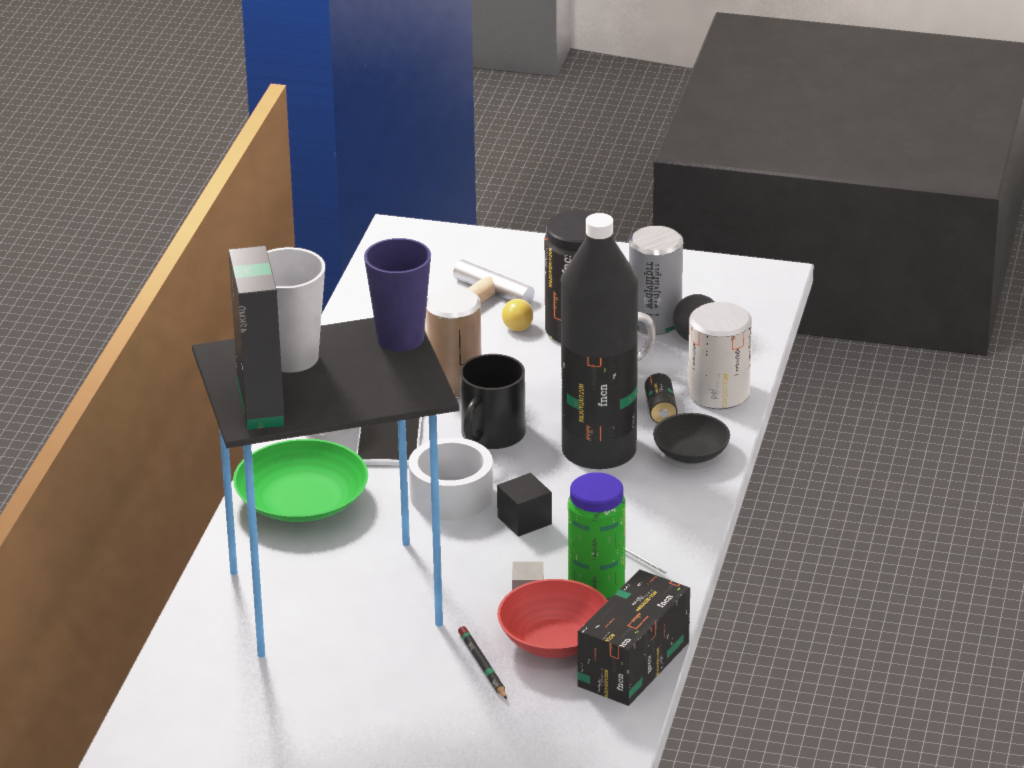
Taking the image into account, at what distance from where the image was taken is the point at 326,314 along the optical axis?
4228 mm

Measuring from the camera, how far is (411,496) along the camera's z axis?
3883 millimetres

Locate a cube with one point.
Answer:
(524, 504)

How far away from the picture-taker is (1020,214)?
6.173 m

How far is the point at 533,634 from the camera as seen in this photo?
367.5 cm

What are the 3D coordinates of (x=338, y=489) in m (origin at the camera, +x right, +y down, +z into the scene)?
(-0.200, 0.122, 3.905)

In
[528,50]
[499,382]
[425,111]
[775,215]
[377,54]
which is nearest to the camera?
[499,382]

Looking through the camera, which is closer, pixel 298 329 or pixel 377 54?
pixel 298 329

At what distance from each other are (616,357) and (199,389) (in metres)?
0.588

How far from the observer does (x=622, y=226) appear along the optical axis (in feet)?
20.196

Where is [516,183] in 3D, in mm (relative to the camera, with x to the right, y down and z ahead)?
(8, -372, 6290)

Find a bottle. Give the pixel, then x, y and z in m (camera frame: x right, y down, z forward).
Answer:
[599, 351], at (0.099, -0.037, 3.850)

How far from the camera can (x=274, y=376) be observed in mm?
3461

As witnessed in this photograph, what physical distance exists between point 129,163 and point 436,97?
1.272 meters

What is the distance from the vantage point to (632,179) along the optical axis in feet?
20.658

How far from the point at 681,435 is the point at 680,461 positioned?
62 mm

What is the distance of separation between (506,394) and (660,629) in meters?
0.460

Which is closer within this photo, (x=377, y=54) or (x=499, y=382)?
(x=499, y=382)

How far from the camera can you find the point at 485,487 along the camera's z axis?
3861mm
